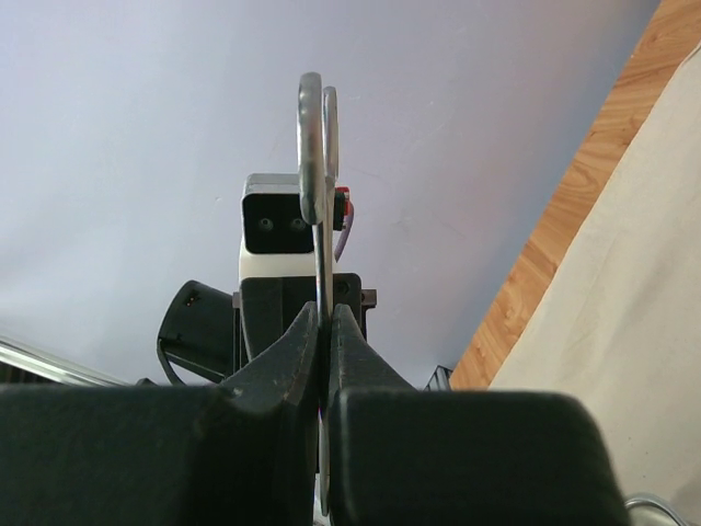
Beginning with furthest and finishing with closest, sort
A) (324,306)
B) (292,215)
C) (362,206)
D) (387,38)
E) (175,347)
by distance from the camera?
(362,206)
(387,38)
(175,347)
(292,215)
(324,306)

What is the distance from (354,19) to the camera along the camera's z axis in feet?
2.02

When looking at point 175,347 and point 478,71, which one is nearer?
point 175,347

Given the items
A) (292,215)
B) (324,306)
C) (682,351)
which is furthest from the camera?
(682,351)

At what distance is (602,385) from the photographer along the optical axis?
1.220 feet

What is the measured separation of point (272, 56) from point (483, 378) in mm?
563

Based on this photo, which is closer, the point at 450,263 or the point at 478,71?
the point at 478,71

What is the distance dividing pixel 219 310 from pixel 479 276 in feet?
1.74

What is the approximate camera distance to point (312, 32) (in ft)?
2.04

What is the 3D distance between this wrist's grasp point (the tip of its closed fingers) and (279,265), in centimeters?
9.7

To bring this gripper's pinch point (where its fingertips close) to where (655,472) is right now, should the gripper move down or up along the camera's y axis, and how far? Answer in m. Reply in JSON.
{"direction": "down", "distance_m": 0.129}

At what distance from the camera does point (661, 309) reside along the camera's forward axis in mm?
344

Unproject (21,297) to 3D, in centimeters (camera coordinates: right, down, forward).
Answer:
(-60.6, 6.9, 78.3)

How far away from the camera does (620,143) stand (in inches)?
19.77

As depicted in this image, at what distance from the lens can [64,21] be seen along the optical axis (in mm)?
626

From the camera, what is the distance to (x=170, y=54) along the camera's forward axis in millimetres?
636

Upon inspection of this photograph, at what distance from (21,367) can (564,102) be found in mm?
1064

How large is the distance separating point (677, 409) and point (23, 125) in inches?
35.58

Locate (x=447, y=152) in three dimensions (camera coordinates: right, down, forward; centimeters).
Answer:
(15.7, -16.8, 66.6)

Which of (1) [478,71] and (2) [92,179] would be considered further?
(2) [92,179]

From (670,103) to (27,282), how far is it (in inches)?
39.30

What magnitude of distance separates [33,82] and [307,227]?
2.214ft

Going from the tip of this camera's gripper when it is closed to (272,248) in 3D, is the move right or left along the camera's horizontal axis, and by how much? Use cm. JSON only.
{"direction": "left", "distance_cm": 3.6}

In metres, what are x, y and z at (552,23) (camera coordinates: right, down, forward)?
(0.294, -0.339, 0.604)

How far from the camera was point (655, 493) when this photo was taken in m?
0.29

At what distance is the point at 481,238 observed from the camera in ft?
2.31

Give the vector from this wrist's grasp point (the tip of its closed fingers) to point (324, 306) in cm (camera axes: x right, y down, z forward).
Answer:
(-0.1, -0.5, -1.3)
